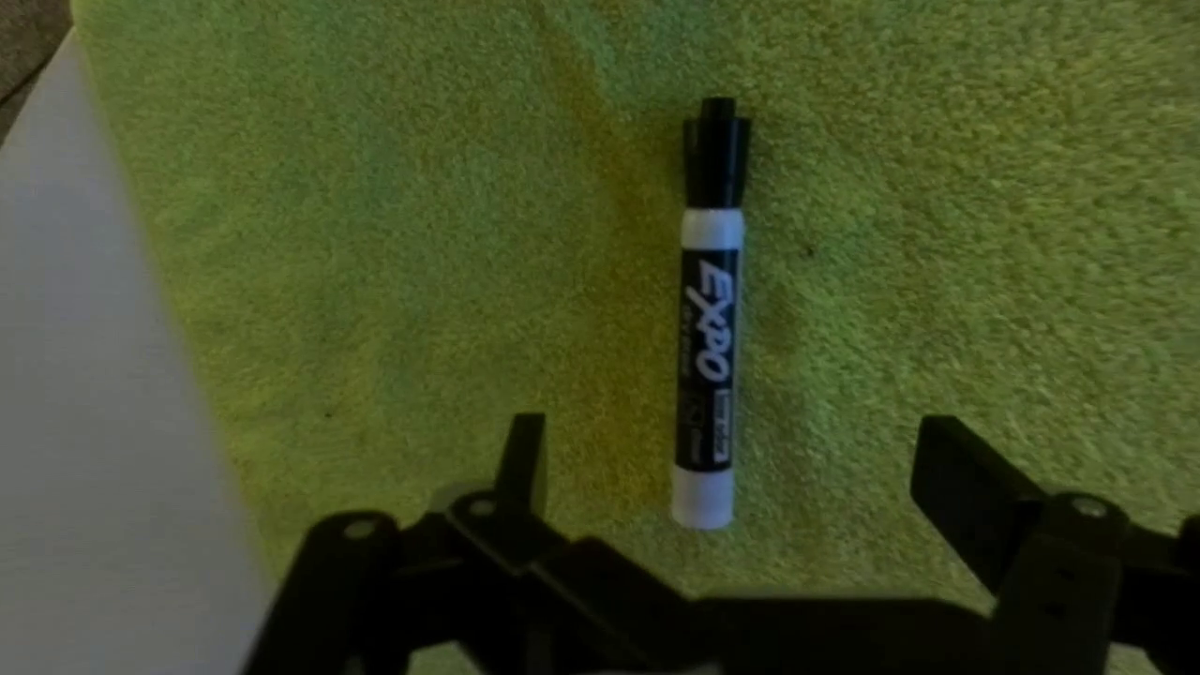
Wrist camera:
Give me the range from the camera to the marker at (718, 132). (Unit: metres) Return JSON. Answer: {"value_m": 0.18}
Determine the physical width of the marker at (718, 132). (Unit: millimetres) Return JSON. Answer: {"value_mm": 16}
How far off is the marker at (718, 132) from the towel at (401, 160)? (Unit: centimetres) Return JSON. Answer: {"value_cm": 10}
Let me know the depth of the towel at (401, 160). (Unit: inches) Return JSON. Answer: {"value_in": 9}
